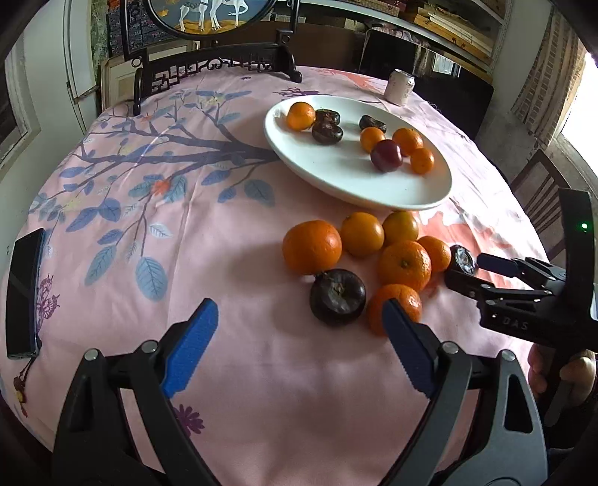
How far from the camera would you say the spot at 256,317 is (centimeters)? Tell me briefly.
15.4 centimeters from the camera.
The spot at 353,75 closer than 80 centimeters to the lens?
Yes.
Hey, which is nearer the camera, the spot at 268,277 or the spot at 409,106? Tell me briefly.
Should be the spot at 268,277.
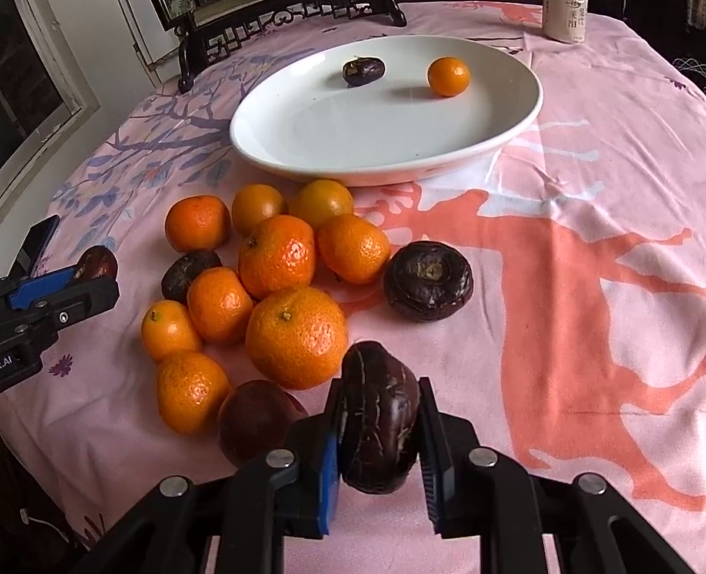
How far from the camera would you say the spot at 513,155 is (centimeters)? Tell me briefly.
22.2 centimeters from the camera.
The spot at 513,223 closer than 40 centimeters to the lens?
Yes.
Hey, which is nearer the camera, the spot at 375,295 or the spot at 141,285? Tell me briefly.
Should be the spot at 375,295.
